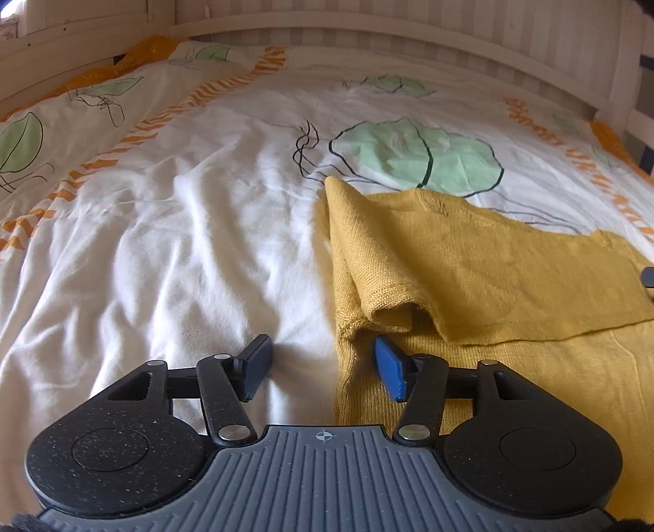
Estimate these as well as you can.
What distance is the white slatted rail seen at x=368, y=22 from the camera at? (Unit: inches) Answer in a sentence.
Looking through the camera, the white slatted rail seen at x=368, y=22 is about 30.4 inches away.
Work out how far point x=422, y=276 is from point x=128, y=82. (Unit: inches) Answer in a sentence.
As the crow flies, point x=422, y=276 to point x=128, y=82 is 26.6 inches.
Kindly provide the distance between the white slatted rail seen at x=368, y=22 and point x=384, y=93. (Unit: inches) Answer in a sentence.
Going straight from the white slatted rail seen at x=368, y=22 to point x=384, y=93 covers 18.2 inches.
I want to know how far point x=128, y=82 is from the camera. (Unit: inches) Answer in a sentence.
The camera is separated from point x=128, y=82 by 17.6 inches.
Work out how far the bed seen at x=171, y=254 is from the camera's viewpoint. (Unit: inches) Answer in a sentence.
The bed seen at x=171, y=254 lies at roughly 7.1 inches from the camera.
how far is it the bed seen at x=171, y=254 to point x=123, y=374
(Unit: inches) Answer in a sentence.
The 3D distance between the bed seen at x=171, y=254 and point x=123, y=374 comes to 3.5 inches.
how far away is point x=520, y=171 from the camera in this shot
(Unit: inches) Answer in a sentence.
The camera's distance to point x=520, y=171 comes out to 13.3 inches.
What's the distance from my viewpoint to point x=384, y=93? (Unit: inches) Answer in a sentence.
Point x=384, y=93 has a depth from the camera of 24.2 inches.
